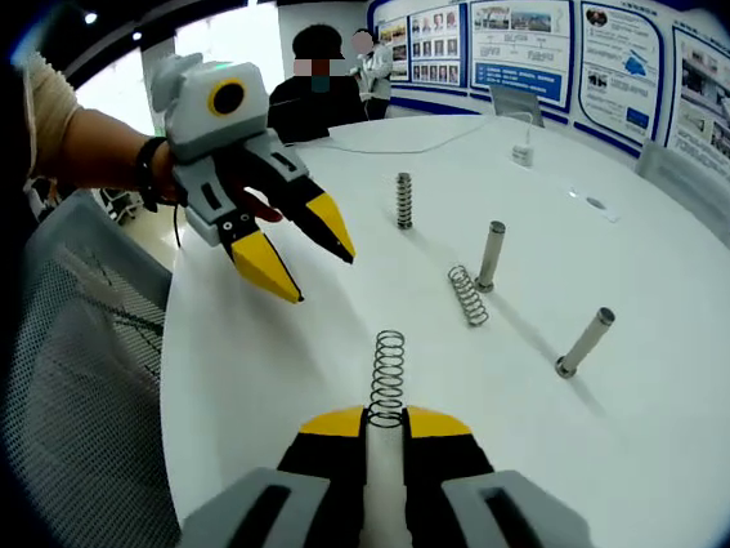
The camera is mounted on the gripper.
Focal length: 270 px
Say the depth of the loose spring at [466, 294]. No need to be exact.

Approx. 8 inches.

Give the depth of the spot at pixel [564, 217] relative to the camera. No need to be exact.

Approx. 11 inches.

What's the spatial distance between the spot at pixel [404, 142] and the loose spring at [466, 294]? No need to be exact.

Approx. 18 inches.

